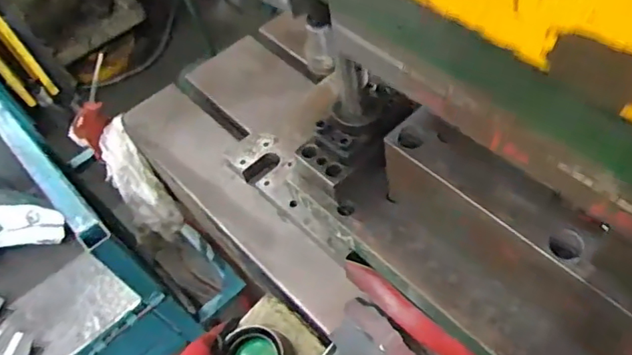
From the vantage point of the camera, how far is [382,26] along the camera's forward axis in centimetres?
31.0

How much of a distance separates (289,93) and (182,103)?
178 mm

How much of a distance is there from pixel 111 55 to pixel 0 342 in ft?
6.122

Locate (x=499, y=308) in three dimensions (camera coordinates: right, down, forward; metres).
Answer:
(0.186, 0.133, 0.501)

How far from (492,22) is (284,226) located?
0.596 metres

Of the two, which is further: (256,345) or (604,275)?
(256,345)

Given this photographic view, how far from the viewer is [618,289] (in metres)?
0.393

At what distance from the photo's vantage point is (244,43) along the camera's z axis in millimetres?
973

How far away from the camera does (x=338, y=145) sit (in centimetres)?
57.9

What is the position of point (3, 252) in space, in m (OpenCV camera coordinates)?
(-0.712, 0.176, 1.302)

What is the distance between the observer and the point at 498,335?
48.5 centimetres

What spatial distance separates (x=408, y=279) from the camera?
536mm

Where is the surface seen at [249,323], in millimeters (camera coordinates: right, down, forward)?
(-86, 198, 709)

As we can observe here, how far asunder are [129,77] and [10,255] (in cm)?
162.4

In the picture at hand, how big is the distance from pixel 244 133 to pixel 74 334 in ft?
2.159

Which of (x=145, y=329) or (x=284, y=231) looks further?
(x=145, y=329)

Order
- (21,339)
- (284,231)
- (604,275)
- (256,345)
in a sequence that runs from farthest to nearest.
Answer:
1. (21,339)
2. (284,231)
3. (256,345)
4. (604,275)

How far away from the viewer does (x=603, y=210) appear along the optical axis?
263 mm

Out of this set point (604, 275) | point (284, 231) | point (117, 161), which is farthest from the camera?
point (117, 161)

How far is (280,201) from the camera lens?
0.755m

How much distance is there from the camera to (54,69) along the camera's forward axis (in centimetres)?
261.1

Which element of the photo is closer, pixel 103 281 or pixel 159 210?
pixel 159 210

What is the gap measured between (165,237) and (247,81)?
36.5 cm
